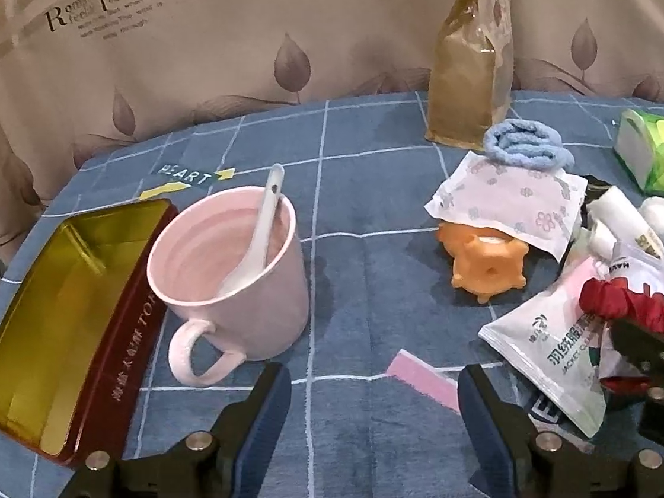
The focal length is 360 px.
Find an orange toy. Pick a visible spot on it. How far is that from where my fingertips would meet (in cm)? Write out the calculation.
Where the fingertips would meet: pixel (372, 365), depth ≈ 13.1 cm
Orange toy: pixel (489, 257), depth ≈ 21.0 cm
Ahead = object depth - fingertip depth = 21.0 - 13.1 = 7.9 cm
Right of the fingertips ≈ 7.0 cm
Down from the fingertips ≈ -4.3 cm
Distance = √(ahead² + right² + down²) = √(7.9² + 7.0² + (-4.3)²) = 11.4 cm
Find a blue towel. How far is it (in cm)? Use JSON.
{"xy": [516, 141], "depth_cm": 24.3}
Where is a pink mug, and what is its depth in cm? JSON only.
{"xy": [255, 321], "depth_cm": 19.2}
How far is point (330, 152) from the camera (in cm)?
38.3
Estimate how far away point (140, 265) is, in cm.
23.6
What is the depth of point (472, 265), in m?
0.216
